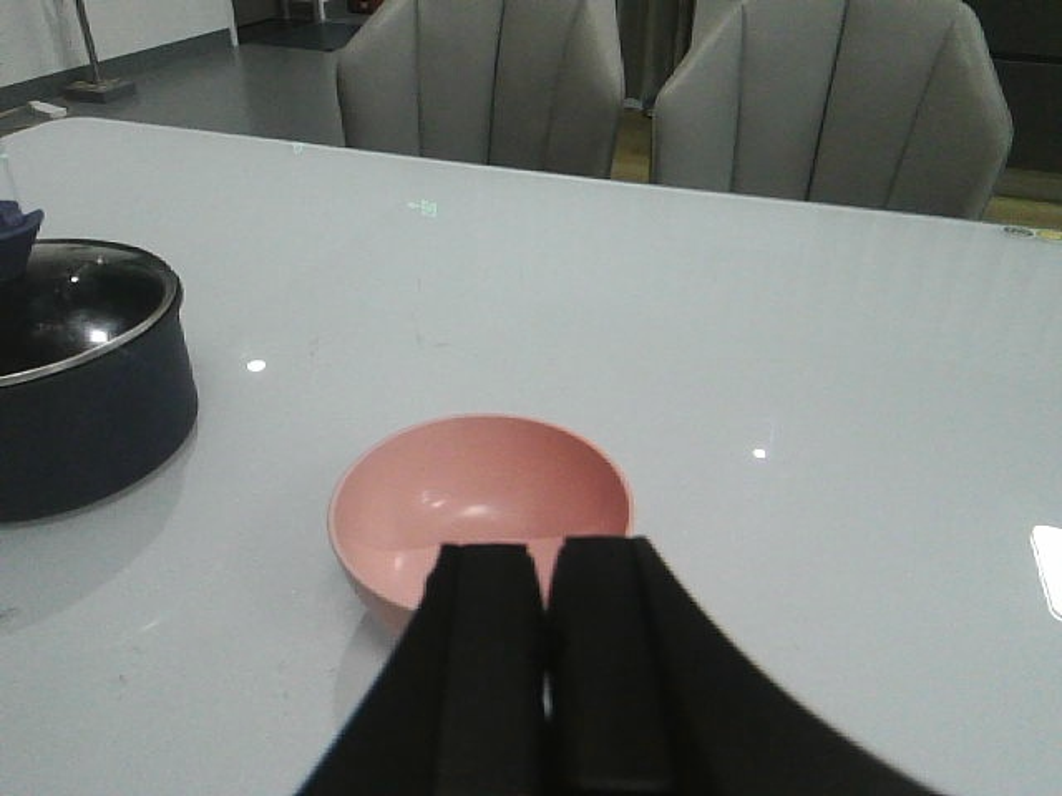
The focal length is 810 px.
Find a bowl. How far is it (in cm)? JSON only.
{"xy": [470, 480], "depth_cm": 41.1}
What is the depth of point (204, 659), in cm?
35.7
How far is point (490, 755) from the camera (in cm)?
7.4
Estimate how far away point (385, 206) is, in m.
0.81
